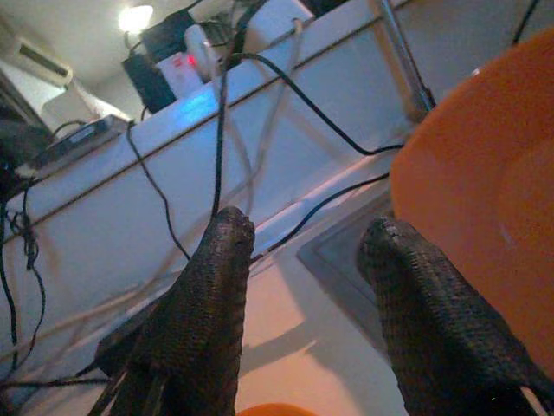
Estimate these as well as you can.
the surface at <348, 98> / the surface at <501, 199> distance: 27.9 centimetres
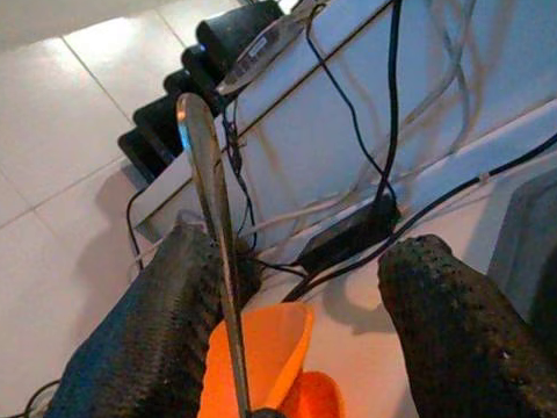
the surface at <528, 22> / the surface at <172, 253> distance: 41.7 centimetres
